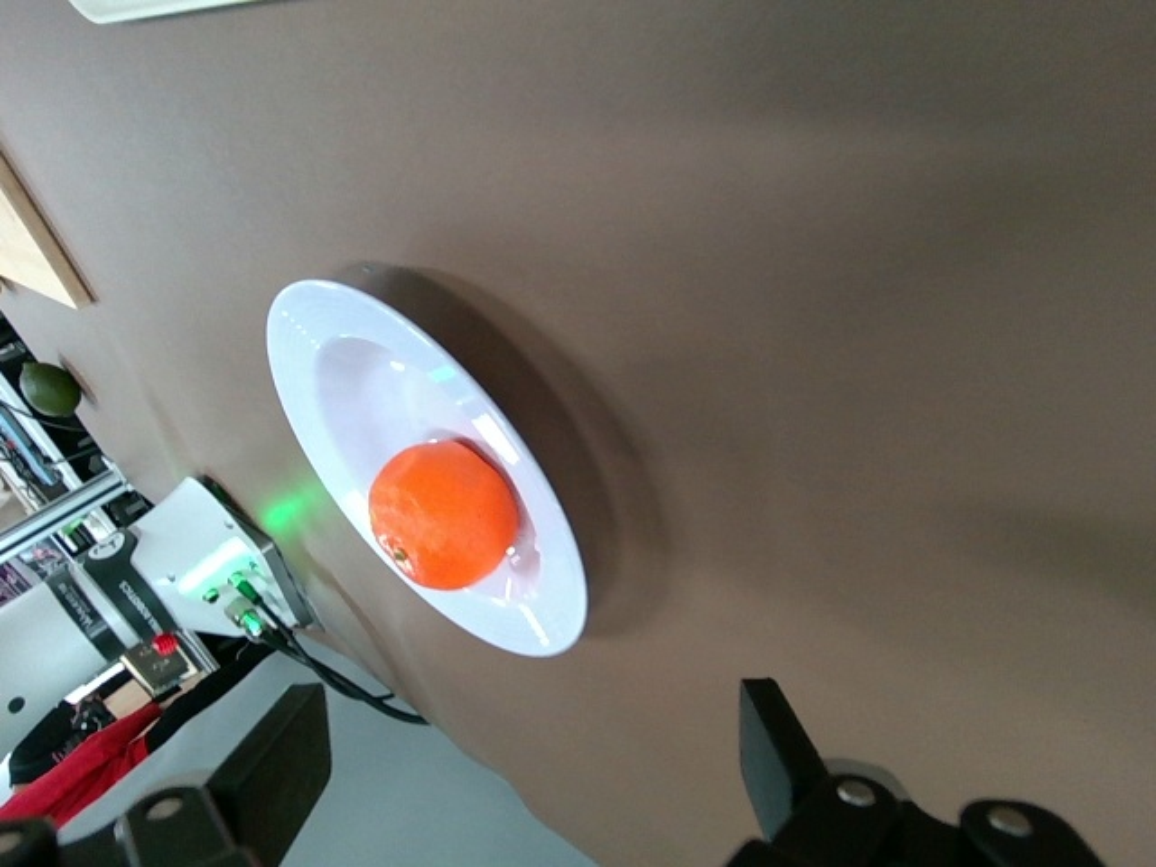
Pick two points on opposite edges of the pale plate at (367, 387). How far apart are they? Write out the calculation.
Real size ≈ 20.9 cm
Edges: (308, 280), (544, 654)
Apparent size = √((544 - 308)² + (654 - 280)²) = 442 px
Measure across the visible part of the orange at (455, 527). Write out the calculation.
Real size ≈ 7.1 cm
Edges: (389, 461), (495, 567)
Apparent size = √((495 - 389)² + (567 - 461)²) = 150 px
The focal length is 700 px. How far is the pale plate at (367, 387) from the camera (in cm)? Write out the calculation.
Distance from the camera = focal length · real size / apparent size = 700 · 20.9 / 442 = 33.1 cm
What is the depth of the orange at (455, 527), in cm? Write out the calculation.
Distance from the camera = focal length · real size / apparent size = 700 · 7.1 / 150 = 33.1 cm
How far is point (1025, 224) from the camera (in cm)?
14.7
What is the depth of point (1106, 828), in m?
0.223
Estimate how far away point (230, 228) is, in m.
0.401
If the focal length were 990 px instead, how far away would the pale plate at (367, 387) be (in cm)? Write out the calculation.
Distance from the camera = focal length · real size / apparent size = 990 · 20.9 / 442 = 46.8 cm
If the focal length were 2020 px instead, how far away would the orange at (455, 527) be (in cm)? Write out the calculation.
Distance from the camera = focal length · real size / apparent size = 2020 · 7.1 / 150 = 95.6 cm
